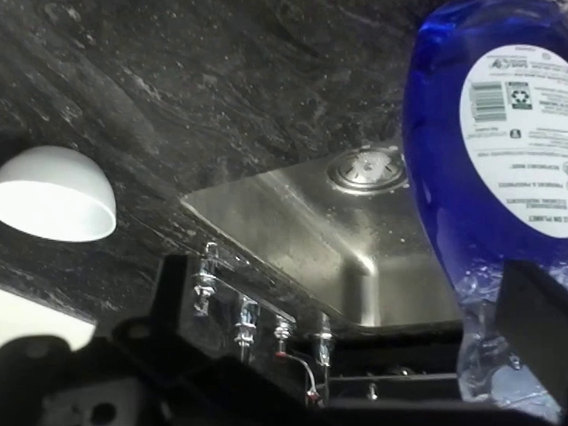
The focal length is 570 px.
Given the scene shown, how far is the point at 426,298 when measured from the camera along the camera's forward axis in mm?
978

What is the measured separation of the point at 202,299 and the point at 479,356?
470 mm

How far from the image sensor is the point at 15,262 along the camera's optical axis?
1.850 feet

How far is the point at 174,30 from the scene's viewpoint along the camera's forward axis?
0.370 m

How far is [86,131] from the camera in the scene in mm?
472

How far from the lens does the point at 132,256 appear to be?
69.8 centimetres

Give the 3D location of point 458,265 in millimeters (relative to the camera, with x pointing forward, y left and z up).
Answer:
(286, -85, -26)

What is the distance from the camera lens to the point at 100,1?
13.75 inches

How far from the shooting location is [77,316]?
2.015ft

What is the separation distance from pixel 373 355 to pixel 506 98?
0.737 meters

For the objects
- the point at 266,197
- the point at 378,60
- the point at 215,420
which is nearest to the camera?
the point at 215,420

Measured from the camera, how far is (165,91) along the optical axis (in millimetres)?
424

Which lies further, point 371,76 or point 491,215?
point 371,76

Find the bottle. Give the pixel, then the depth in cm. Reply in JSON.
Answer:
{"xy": [511, 135], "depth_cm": 29.6}

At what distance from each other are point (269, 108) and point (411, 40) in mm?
117

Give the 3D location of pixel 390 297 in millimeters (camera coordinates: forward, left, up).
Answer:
(990, -181, -145)

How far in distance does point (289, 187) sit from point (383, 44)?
0.447 metres

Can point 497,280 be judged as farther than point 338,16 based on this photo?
No
